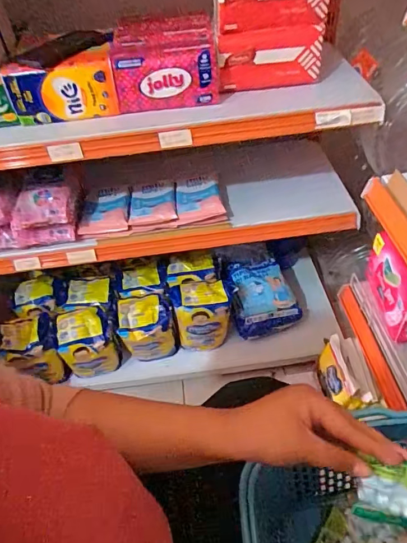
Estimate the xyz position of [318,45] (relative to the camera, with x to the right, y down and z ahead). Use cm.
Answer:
(20.9, -40.9, 74.0)

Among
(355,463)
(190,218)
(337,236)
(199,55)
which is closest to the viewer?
(355,463)

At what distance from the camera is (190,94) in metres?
0.758

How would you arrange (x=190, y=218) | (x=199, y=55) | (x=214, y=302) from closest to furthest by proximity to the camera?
(x=199, y=55)
(x=190, y=218)
(x=214, y=302)

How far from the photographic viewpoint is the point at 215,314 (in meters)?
1.023

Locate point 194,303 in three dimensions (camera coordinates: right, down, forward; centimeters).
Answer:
(-2.2, 8.0, 101.5)

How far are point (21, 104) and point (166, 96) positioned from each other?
0.270 metres

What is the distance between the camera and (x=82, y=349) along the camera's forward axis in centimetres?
100.9

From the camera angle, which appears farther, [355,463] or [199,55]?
[199,55]

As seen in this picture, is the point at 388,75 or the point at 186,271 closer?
the point at 388,75

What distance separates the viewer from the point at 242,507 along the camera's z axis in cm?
42.8

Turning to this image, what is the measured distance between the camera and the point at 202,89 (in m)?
0.747

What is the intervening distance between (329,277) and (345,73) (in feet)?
2.083

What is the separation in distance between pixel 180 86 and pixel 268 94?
194mm

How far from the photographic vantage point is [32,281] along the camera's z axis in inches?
44.80

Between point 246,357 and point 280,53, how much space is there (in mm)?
773

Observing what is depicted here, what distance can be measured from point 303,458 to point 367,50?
81.4cm

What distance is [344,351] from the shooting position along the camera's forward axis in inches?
37.24

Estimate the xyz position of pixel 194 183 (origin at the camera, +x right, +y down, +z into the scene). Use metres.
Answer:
(-0.022, -0.213, 0.988)

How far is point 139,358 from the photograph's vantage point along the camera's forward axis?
1133 mm

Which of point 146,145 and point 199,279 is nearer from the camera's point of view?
point 146,145

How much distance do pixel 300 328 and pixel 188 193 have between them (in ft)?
1.679

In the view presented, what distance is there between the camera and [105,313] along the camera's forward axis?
1.047 metres
